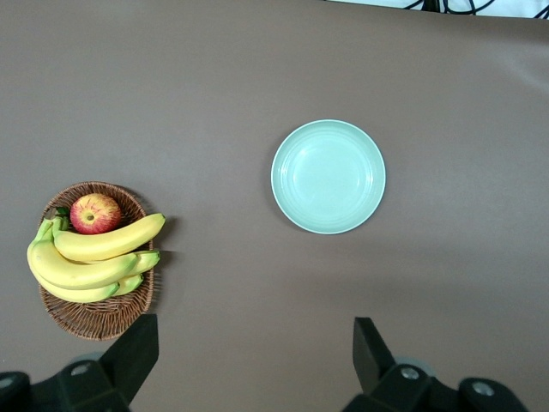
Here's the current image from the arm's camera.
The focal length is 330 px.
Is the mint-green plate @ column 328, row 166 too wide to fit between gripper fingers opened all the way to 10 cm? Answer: Yes
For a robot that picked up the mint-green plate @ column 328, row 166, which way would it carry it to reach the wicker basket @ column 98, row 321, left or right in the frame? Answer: Left
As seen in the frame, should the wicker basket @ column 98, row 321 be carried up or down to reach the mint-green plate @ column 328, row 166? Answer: Up
